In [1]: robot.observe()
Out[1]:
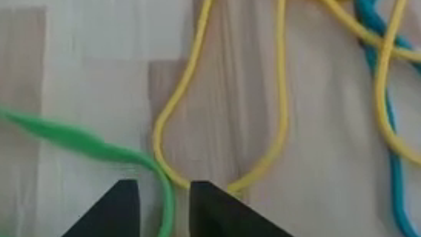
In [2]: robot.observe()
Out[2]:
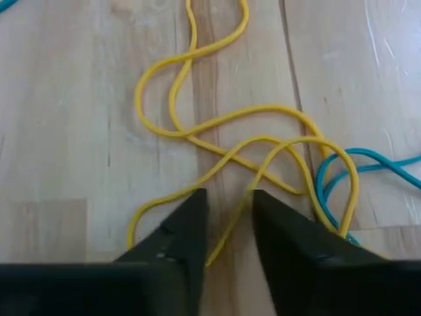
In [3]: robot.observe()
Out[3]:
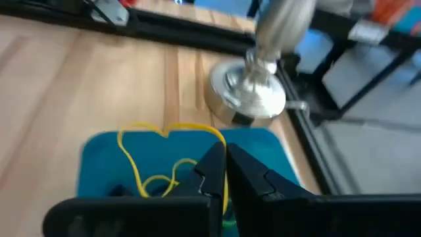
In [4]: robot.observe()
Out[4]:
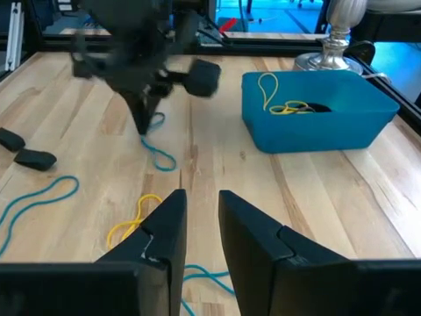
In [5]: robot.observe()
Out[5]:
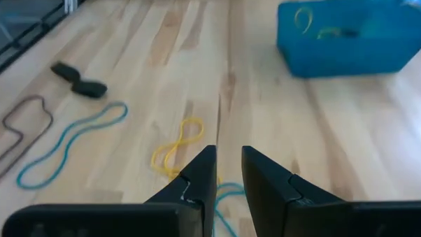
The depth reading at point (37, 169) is 0.246 metres.
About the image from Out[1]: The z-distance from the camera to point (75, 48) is 0.140 metres.
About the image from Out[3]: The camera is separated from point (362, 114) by 2.011 metres.
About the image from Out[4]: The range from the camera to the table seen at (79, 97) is 0.488 metres.
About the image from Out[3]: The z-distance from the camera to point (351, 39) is 0.983 metres.
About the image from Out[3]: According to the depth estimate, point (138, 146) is 0.198 metres from the camera.
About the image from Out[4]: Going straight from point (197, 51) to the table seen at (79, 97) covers 0.306 metres.
